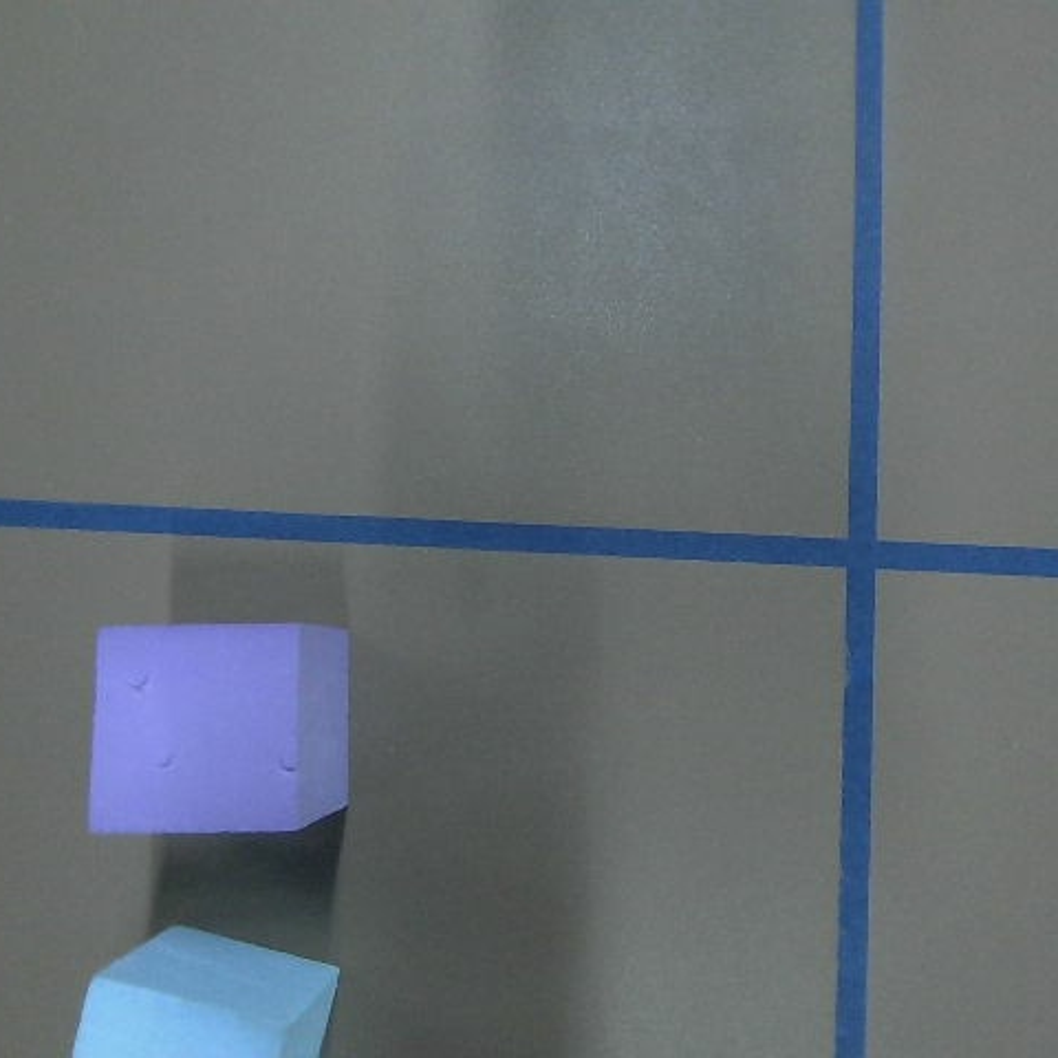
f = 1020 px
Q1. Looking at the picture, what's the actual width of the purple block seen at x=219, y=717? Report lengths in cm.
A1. 8 centimetres, roughly.

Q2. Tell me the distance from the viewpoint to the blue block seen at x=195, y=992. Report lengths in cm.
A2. I'd say 29 centimetres.

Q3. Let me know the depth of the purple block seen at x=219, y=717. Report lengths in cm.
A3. It's 30 centimetres away.

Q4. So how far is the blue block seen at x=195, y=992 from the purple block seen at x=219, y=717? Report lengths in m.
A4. It comes to 0.08 metres.

